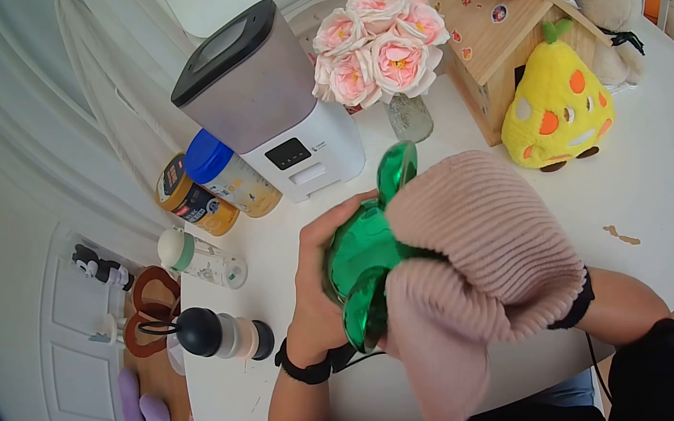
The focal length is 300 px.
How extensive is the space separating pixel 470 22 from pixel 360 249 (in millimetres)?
352

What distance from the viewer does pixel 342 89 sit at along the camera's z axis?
364 millimetres

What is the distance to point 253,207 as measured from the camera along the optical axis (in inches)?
23.03

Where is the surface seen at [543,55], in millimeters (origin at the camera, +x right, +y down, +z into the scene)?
(241, -185, 254)

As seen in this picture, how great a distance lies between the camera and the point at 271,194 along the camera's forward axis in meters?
0.589

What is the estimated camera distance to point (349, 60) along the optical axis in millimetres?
335

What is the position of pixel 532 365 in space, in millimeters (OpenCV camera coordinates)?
(234, 209, 279)

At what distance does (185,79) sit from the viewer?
1.174ft

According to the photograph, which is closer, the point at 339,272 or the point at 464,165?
the point at 464,165

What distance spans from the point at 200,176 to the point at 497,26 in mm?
516

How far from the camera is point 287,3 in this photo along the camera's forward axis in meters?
0.454

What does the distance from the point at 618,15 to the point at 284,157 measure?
581 millimetres

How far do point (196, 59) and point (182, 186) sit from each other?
0.244 metres

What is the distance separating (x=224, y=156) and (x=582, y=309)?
0.526m

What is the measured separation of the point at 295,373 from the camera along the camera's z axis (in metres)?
0.280

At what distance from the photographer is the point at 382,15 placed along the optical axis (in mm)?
290

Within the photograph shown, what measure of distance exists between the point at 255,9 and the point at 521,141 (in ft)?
1.429

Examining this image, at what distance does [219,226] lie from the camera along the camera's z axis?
638 mm

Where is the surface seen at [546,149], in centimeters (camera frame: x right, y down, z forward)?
(28.0, -7.9, 31.9)
